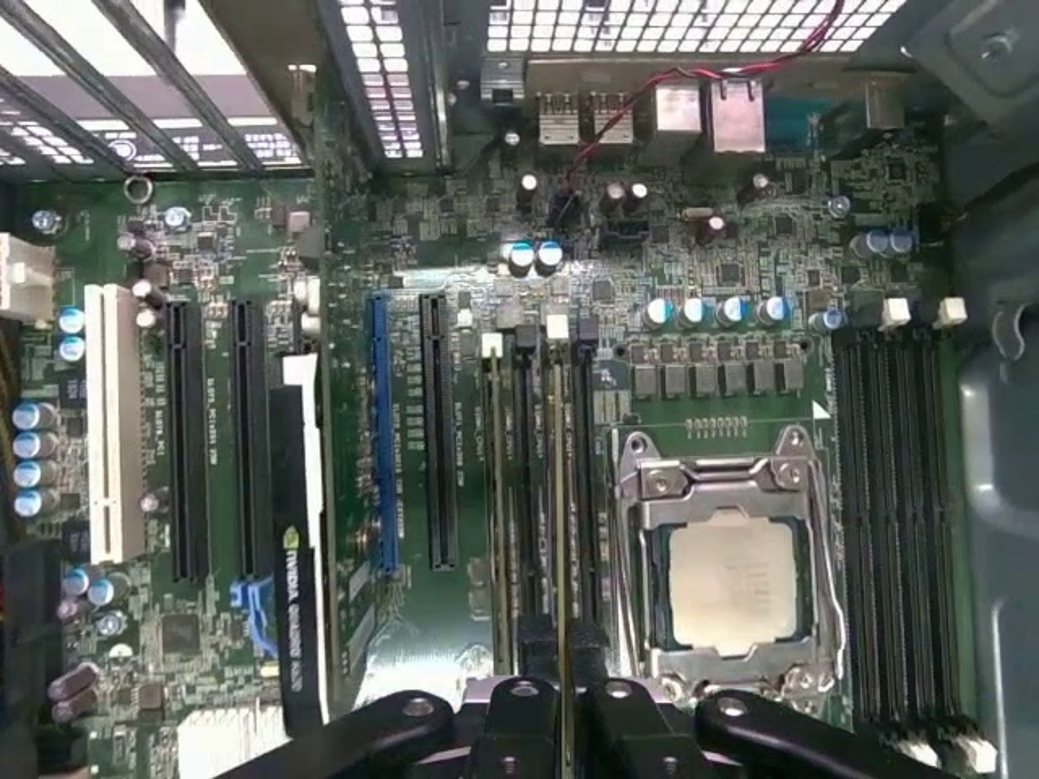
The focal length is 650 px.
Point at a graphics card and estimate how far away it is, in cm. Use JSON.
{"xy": [307, 536], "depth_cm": 14.5}
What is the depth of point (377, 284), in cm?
21.7
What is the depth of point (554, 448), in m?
0.215
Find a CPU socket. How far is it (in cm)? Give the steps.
Location: (734, 586)
Endpoints: (631, 575), (832, 566)
Size in the image = √((832 - 631)² + (575 - 566)²) = 201 px
True size ≈ 7.0 cm
Distance from the camera = focal length · true size / size in the image = 650 · 7.0 / 201 = 22.6 cm
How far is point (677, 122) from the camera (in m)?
0.197
